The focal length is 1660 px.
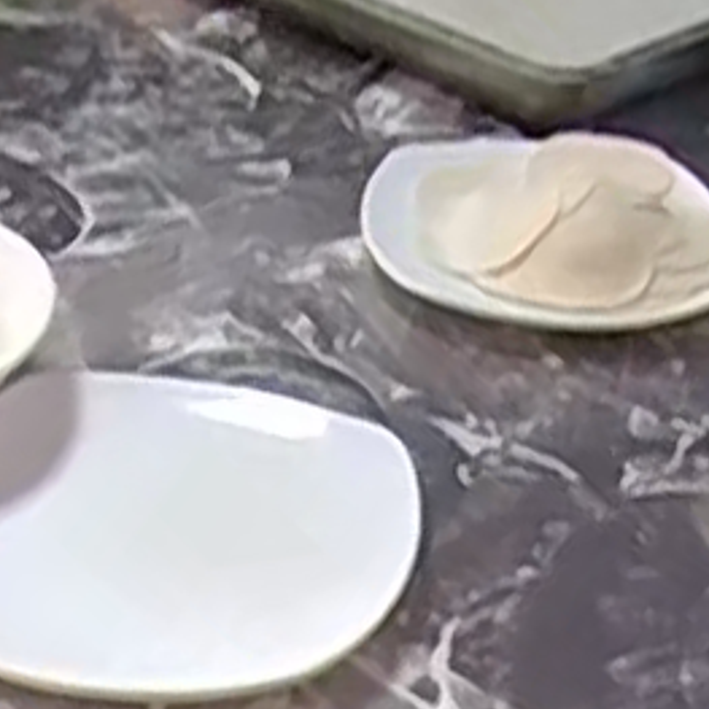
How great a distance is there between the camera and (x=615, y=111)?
926 mm

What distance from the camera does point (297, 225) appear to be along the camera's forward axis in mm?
839

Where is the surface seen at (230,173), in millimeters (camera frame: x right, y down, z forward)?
(-64, -93, 882)

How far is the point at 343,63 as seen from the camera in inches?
39.51

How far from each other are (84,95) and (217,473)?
1.251ft

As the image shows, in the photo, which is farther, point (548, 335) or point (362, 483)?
point (548, 335)

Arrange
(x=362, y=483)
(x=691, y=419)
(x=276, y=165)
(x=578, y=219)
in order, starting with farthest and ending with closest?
(x=276, y=165) → (x=578, y=219) → (x=691, y=419) → (x=362, y=483)

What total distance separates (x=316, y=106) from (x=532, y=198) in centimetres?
18.7

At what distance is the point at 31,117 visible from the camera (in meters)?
0.922

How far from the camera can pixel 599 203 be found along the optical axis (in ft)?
2.637

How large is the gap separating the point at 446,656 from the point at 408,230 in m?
0.282

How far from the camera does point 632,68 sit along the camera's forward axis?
918 millimetres

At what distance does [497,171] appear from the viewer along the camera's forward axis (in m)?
0.869

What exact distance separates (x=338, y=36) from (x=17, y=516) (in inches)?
19.81

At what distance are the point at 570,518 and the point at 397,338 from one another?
0.477 feet

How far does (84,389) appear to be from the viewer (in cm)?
67.2

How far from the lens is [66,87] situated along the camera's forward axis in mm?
948

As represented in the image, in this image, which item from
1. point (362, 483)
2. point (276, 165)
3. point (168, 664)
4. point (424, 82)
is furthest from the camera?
point (424, 82)

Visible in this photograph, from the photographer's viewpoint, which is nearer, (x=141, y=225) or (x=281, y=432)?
(x=281, y=432)

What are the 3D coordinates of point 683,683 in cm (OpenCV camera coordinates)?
(11.4, 11.5, 56.8)

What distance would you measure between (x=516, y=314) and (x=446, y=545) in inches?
6.55

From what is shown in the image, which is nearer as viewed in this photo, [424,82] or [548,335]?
[548,335]

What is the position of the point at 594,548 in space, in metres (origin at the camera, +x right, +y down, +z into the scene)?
(0.092, 0.075, 0.633)
